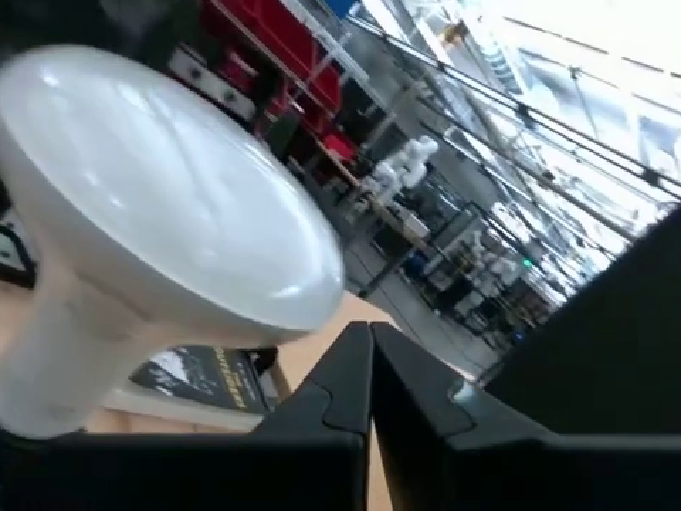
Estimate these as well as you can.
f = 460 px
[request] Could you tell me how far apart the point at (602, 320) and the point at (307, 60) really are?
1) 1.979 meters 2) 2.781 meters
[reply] 2) 2.781 meters
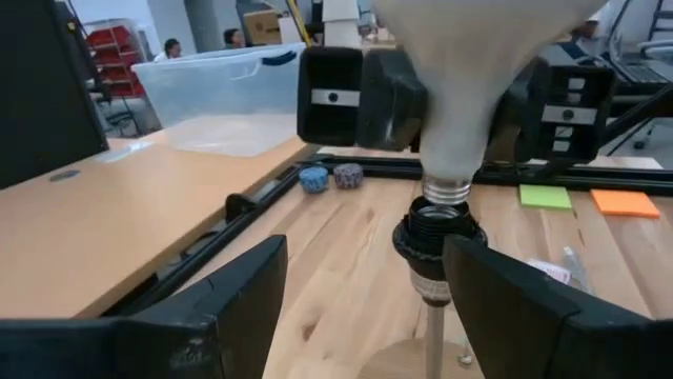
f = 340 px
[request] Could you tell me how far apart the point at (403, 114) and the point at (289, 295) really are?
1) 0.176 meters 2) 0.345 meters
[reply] 2) 0.345 meters
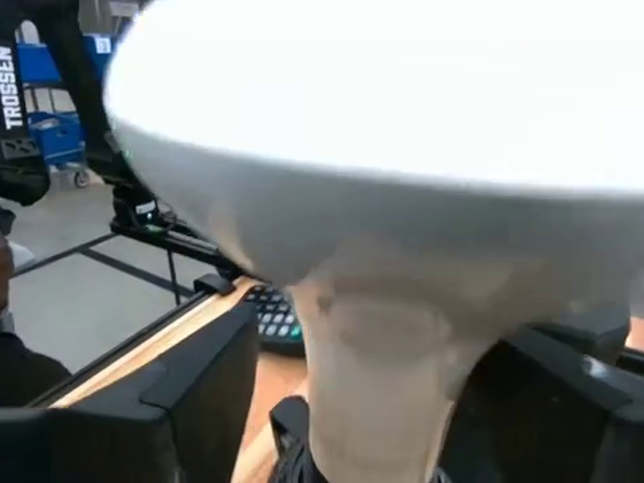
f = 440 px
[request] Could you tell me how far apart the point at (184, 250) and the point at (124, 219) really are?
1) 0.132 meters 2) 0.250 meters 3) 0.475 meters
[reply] 1) 0.132 meters
